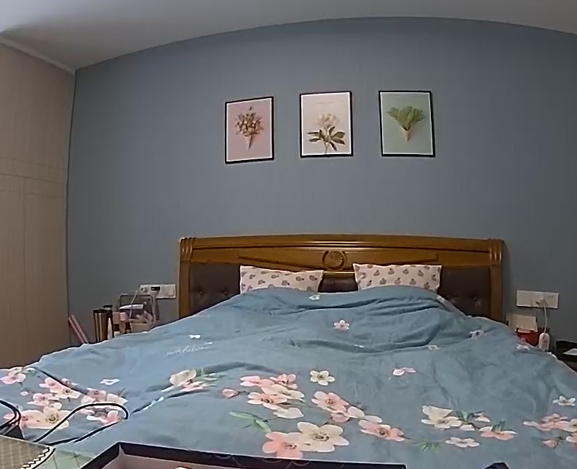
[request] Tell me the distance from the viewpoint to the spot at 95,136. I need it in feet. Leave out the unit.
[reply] 9.6
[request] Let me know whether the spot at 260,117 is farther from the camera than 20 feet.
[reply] No
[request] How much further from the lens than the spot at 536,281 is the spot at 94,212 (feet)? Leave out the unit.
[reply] 2.2
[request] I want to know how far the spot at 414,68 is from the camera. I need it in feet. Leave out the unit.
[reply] 8.1
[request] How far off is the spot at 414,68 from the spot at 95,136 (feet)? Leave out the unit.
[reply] 6.9
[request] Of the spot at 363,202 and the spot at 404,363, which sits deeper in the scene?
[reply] spot at 363,202
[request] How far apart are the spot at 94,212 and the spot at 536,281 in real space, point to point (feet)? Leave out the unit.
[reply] 9.1
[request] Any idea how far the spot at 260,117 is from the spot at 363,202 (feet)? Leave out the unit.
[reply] 2.6
